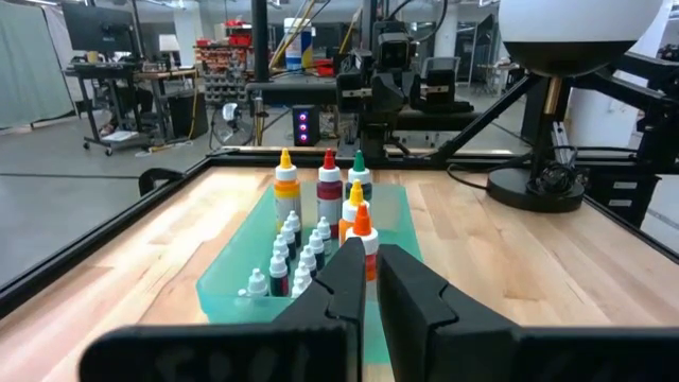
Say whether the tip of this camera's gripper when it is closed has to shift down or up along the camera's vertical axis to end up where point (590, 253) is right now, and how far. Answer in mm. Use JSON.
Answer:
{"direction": "down", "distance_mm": 52}

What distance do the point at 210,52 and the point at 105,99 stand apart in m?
1.223

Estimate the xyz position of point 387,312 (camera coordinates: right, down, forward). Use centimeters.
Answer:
(1.1, 2.9, 8.5)

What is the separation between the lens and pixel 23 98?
3.588 meters

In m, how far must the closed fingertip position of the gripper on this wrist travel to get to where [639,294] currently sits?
0.381

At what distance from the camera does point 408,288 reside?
7.2 centimetres

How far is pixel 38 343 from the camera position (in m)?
0.277

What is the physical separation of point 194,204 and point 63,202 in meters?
2.343

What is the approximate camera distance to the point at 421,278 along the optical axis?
7.7cm

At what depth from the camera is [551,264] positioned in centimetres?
39.0

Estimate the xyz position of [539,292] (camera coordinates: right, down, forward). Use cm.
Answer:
(19.9, 9.9, 34.4)

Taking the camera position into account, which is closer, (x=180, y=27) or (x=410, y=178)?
(x=410, y=178)

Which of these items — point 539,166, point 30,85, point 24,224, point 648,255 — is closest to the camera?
point 648,255

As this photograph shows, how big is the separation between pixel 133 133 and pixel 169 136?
328mm

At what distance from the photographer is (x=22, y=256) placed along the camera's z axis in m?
1.706

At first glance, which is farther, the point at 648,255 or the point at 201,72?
the point at 201,72

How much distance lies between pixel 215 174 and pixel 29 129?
4.482 meters

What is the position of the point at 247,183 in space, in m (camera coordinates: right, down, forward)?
(-0.162, -0.019, 0.589)

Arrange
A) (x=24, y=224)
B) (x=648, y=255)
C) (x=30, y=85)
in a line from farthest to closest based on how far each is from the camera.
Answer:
(x=30, y=85) > (x=24, y=224) > (x=648, y=255)

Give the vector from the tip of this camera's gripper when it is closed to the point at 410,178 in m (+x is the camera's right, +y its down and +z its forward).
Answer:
(0.110, -0.046, 0.502)

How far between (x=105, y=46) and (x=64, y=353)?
3.927 metres

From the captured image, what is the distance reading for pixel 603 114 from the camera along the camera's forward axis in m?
2.943

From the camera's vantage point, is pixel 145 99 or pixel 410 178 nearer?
pixel 410 178

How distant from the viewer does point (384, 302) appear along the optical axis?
8.7 centimetres

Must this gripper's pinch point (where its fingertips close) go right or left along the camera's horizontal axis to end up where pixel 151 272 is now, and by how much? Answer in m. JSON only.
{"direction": "left", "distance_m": 0.219}

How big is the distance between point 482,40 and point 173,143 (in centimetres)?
338.1

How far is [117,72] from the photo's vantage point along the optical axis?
3.282m
